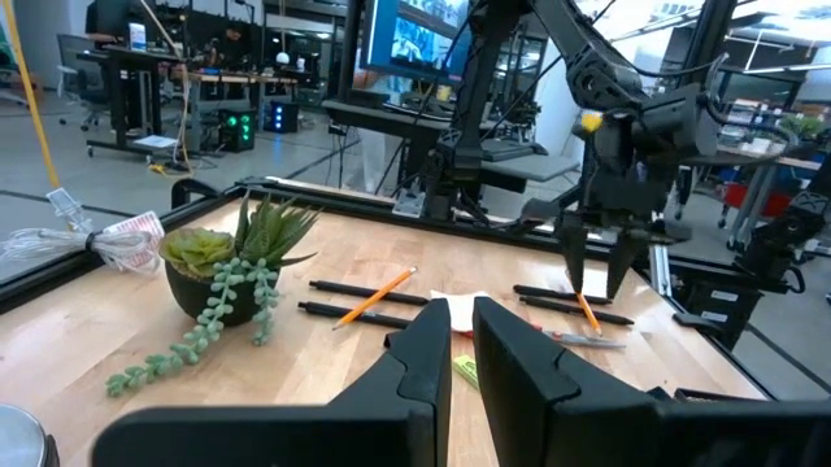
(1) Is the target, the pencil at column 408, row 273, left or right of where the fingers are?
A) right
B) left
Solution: B
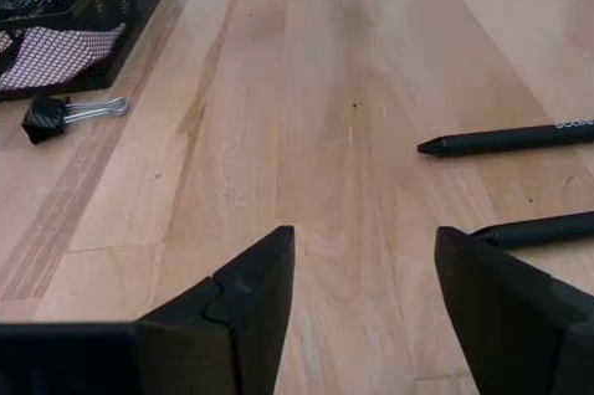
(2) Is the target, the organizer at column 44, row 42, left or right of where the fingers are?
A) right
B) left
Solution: B
